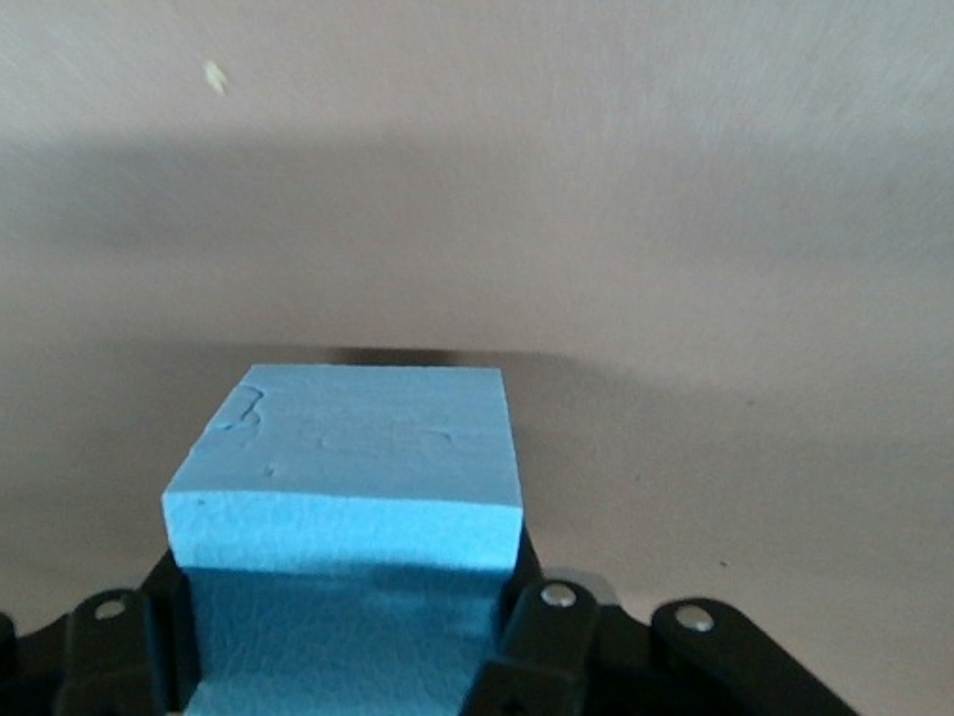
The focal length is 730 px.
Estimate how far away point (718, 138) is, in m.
0.180
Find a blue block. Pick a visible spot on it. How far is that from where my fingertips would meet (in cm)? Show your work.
Where the fingertips would meet: at (359, 533), depth ≈ 16.4 cm
Blue block: at (346, 514), depth ≈ 12.3 cm
Forward = object depth − fingertip depth = 12.3 − 16.4 = -4.1 cm
Right of the fingertips ≈ 0.1 cm
Down from the fingertips ≈ -1.8 cm
Straight-line distance = √(forward² + right² + down²) = √((-4.1)² + 0.1² + (-1.8)²) = 4.5 cm
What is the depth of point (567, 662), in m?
0.096
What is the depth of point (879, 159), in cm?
17.7
